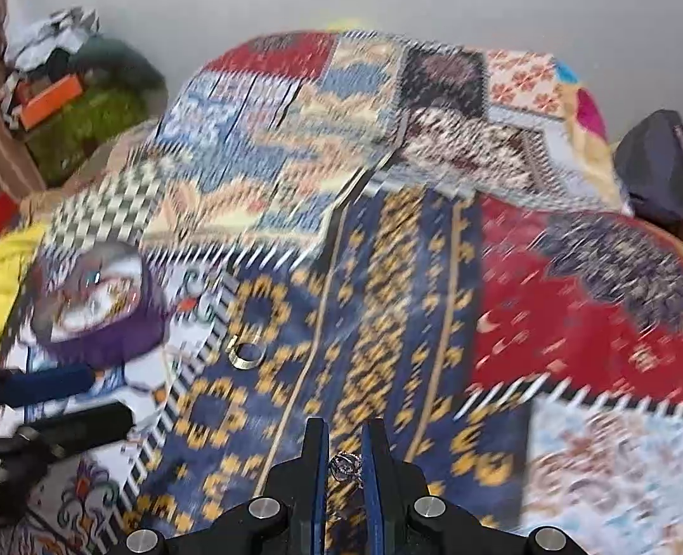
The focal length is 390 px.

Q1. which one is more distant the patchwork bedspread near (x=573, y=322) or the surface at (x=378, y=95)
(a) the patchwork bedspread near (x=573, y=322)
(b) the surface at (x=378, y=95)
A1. (b)

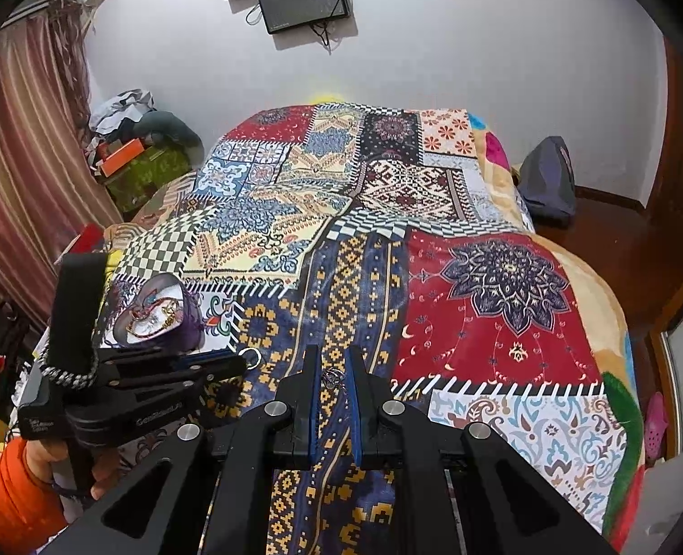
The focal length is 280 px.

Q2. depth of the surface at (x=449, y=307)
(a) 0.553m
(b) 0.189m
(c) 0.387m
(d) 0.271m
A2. (b)

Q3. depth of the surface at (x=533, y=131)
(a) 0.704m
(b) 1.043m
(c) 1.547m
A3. (b)

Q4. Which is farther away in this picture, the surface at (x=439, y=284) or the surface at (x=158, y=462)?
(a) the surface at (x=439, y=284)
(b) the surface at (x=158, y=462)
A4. (a)

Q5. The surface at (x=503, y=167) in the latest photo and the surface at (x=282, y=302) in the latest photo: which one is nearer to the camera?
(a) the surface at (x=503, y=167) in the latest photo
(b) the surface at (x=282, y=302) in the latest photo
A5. (b)

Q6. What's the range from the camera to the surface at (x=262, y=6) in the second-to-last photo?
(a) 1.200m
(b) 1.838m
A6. (a)

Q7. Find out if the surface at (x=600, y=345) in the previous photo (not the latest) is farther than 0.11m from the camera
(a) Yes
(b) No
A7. (a)

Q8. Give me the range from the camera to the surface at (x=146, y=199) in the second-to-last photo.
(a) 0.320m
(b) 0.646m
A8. (a)

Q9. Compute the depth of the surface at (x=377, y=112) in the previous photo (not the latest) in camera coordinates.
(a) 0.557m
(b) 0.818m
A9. (a)

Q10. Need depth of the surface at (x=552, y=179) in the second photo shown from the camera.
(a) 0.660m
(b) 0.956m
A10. (b)

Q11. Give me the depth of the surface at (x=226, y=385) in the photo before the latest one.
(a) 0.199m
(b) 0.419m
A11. (a)

